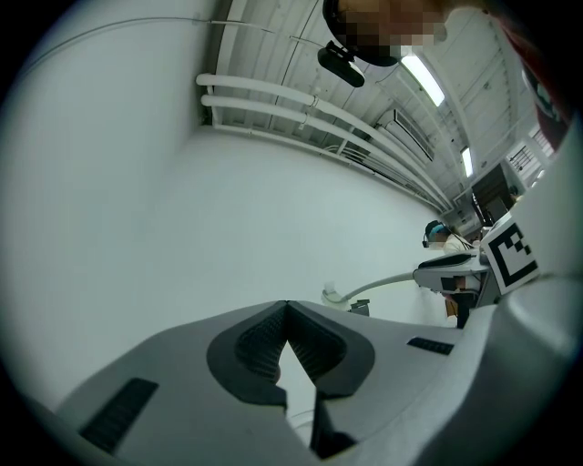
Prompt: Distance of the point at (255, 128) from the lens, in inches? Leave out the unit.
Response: 50.4

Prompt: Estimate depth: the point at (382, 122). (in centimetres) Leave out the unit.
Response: 121.9

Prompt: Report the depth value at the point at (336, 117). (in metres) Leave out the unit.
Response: 1.207

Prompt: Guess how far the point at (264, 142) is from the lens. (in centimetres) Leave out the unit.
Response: 115.8

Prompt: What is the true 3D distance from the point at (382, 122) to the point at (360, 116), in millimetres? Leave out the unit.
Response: 285

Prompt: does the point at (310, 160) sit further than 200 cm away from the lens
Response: No.

